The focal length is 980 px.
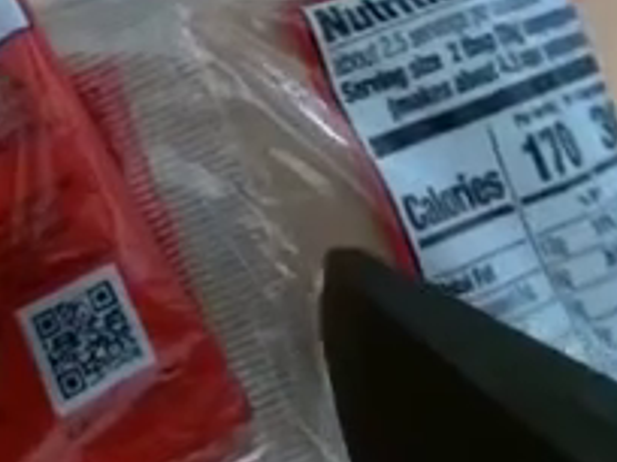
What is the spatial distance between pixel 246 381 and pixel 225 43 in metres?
0.04

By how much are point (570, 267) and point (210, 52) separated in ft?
0.16

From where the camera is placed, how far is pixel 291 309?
0.12 meters

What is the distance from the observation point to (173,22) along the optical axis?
0.11m

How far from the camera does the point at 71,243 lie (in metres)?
0.10

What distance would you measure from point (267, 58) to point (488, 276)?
3.6 cm

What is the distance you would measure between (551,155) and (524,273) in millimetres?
15

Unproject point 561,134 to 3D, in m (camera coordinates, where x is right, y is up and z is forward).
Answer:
(0.029, 0.012, 0.126)

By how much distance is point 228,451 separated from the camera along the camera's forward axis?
0.376 ft

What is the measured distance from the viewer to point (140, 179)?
10.7 cm

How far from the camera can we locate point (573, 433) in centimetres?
7.3

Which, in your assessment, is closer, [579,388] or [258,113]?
[579,388]

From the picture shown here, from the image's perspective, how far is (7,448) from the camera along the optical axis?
0.10 metres

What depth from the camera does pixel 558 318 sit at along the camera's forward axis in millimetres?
126

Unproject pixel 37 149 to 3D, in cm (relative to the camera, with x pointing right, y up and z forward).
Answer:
(-2.9, 0.9, 10.1)

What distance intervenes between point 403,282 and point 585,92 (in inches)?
1.63

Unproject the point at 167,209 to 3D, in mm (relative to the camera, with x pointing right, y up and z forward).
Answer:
(-16, 2, 109)

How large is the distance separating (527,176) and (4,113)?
62 mm

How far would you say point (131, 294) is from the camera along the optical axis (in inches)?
4.23
